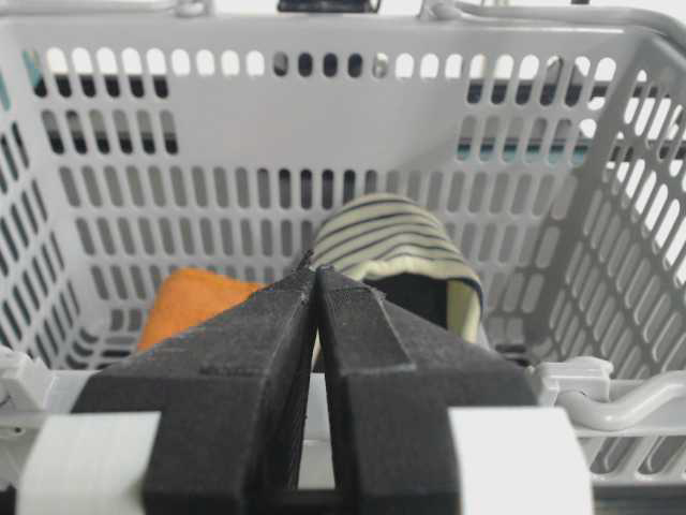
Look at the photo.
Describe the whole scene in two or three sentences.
A dark gripper with white patches on its fingers reaches into a light grey plastic basket with slotted walls. Inside the basket are an orange cloth-like item and a cream-coloured item with dark stripes and a dark opening. Parts of the background show through the slots.
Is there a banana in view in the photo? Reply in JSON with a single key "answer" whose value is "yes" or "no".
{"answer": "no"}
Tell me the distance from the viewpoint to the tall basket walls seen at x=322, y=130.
Estimated at 44.8 centimetres.
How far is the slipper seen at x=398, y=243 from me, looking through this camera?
It's about 41.7 centimetres away.
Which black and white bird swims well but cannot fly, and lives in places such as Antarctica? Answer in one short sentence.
It is the penguin.
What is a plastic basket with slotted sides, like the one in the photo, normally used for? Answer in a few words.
Holding or carrying items
